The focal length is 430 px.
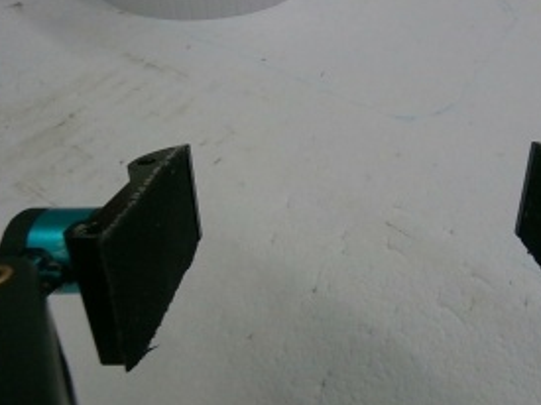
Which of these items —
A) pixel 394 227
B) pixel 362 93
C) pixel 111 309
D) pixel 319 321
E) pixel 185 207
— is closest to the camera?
pixel 111 309

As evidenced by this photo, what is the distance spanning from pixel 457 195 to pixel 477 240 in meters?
0.02

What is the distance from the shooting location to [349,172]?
19.3 centimetres

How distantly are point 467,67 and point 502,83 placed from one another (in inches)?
0.92

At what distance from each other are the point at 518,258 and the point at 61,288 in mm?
153

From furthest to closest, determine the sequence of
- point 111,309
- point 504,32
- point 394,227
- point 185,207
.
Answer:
1. point 504,32
2. point 394,227
3. point 185,207
4. point 111,309

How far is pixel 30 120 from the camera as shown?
0.23m

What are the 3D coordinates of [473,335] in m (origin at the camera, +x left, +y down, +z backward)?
(-0.069, 0.045, -0.139)

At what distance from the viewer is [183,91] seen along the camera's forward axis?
240 mm

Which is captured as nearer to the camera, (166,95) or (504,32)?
(166,95)

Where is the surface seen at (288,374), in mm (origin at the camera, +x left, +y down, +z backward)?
(-6, 55, -137)

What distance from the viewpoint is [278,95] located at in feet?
0.76

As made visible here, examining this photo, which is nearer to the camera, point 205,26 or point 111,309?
point 111,309

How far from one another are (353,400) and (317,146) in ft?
0.38

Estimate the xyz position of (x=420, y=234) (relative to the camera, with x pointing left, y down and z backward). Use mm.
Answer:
(-61, 13, -167)

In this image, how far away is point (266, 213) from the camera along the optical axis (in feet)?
0.59

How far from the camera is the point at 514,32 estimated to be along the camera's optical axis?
0.869ft

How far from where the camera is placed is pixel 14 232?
0.09 m

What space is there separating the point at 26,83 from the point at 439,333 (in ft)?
0.81

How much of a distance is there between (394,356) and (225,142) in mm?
125

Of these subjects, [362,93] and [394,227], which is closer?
[394,227]

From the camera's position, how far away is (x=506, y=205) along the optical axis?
0.17m

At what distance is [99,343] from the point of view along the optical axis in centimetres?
7.7
